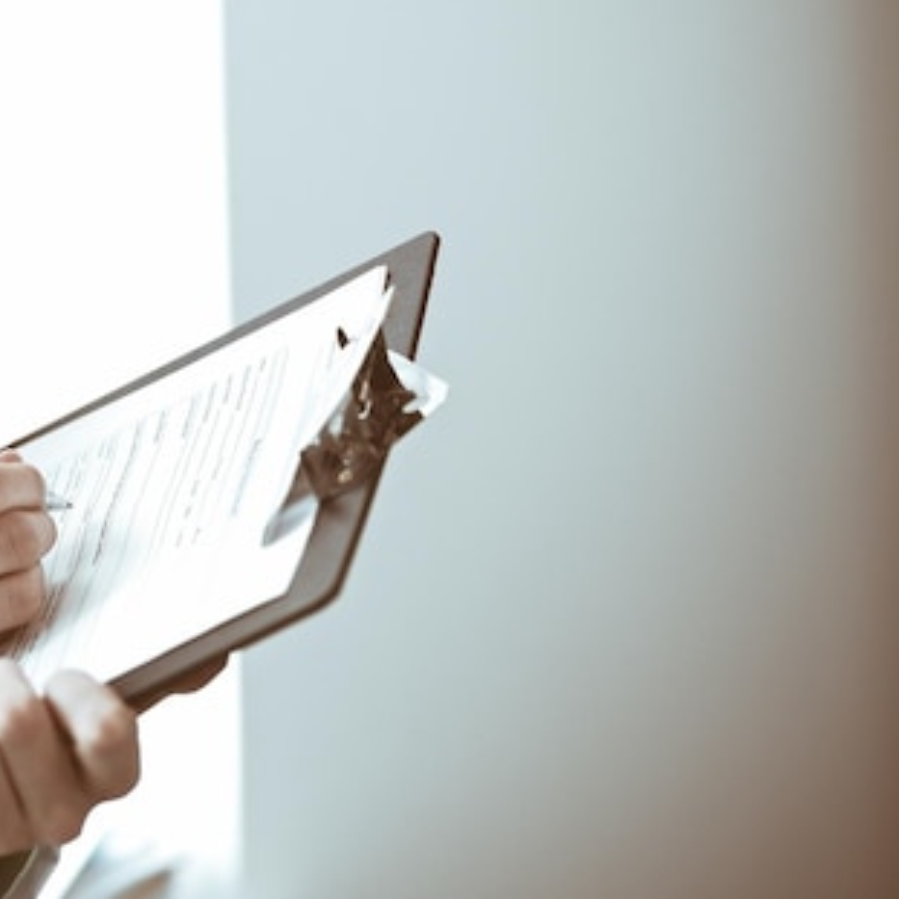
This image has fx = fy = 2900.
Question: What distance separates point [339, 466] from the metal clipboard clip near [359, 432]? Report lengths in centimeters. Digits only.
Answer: 2

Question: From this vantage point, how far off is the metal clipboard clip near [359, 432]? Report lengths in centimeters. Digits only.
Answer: 106

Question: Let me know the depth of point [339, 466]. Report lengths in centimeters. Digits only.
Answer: 104

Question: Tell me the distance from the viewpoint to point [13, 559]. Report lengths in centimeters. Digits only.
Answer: 114

